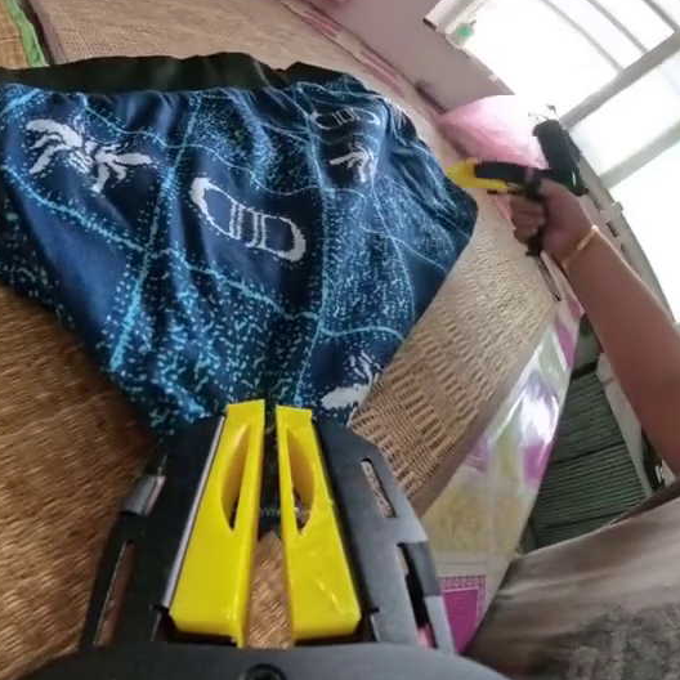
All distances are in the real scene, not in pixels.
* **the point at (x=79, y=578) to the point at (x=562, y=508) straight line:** 87.9 inches
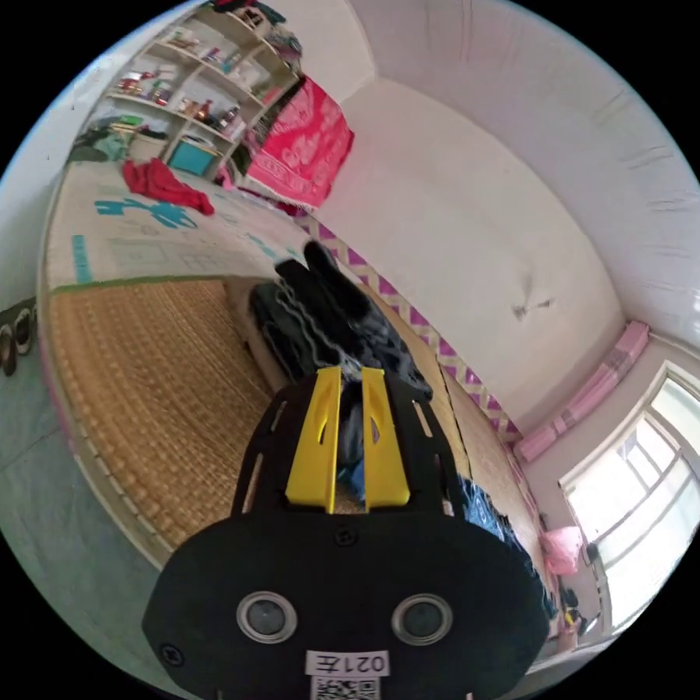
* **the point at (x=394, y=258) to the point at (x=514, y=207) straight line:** 56.1 inches
